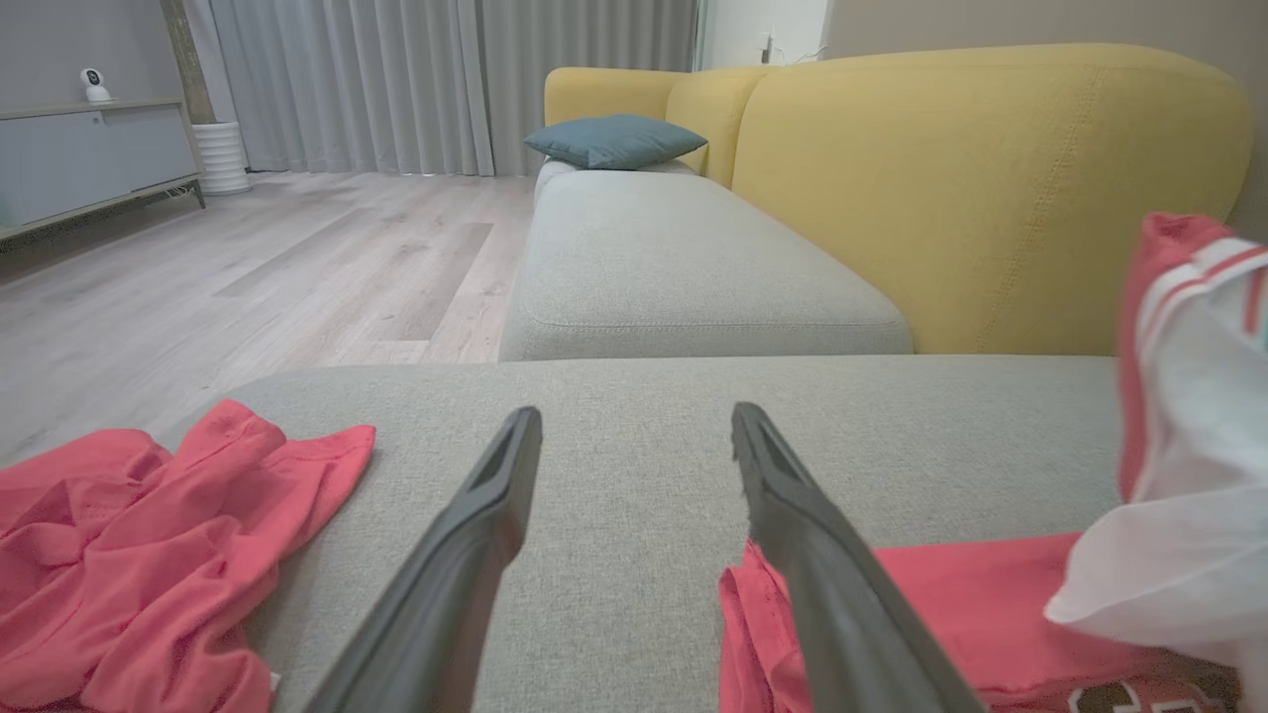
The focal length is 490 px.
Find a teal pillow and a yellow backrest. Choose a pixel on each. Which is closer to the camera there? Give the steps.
Teal pillow: pixel (622, 142), depth ≈ 156.7 cm
Yellow backrest: pixel (971, 166), depth ≈ 61.0 cm
Depths: 61.0 < 156.7
Answer: yellow backrest
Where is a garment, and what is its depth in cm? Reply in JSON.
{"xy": [147, 538], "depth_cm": 19.1}
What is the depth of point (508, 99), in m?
3.26
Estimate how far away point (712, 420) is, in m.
0.35
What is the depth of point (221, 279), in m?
1.54
